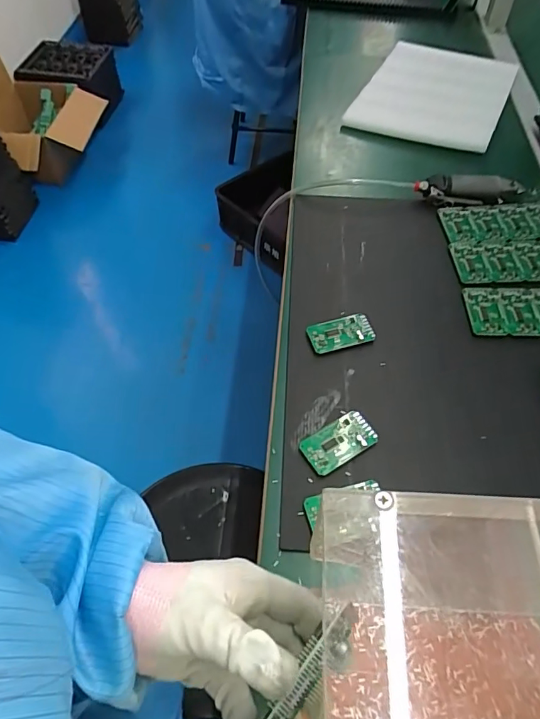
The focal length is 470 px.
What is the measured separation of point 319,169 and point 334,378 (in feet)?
1.658

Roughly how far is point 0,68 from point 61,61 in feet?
0.825

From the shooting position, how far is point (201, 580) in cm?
25.5

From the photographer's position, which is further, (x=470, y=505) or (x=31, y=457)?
(x=31, y=457)

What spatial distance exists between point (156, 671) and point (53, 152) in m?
2.036

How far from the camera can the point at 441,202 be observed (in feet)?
2.349

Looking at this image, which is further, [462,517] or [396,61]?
[396,61]

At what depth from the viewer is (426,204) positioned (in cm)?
72.6

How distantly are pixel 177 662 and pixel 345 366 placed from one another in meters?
0.354

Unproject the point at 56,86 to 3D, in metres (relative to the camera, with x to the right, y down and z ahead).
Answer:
(-0.907, -1.161, 2.017)

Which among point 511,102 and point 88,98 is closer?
point 511,102

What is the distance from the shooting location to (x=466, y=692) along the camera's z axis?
36.6cm

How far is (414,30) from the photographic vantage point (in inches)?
45.29

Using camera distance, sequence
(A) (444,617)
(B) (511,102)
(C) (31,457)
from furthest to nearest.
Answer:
(B) (511,102), (A) (444,617), (C) (31,457)

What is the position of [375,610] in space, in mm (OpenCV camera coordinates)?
(88, 210, 397)

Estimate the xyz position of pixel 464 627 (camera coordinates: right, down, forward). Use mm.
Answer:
(161, 221, 390)

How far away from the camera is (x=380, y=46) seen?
1131 mm

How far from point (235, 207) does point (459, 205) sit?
1.174 meters

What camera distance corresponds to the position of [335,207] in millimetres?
735

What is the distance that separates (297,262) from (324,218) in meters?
0.110

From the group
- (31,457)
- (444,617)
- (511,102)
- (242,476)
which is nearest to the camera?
(31,457)

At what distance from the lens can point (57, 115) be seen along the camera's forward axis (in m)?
2.064

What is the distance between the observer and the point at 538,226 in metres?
0.687
